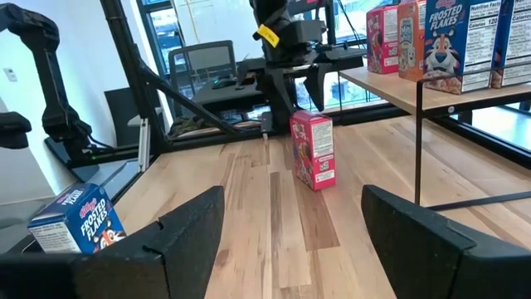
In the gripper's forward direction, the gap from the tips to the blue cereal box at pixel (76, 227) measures 5.5 inches.
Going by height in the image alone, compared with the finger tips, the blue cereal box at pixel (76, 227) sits lower.
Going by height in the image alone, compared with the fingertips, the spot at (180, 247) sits lower.
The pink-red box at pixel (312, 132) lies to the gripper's right.
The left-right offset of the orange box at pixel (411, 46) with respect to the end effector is 8.5 inches right.
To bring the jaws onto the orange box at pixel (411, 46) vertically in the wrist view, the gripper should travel 2.3 inches up.
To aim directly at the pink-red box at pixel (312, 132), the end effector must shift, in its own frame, down.
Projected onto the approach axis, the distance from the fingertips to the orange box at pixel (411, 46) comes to 14.5 inches.
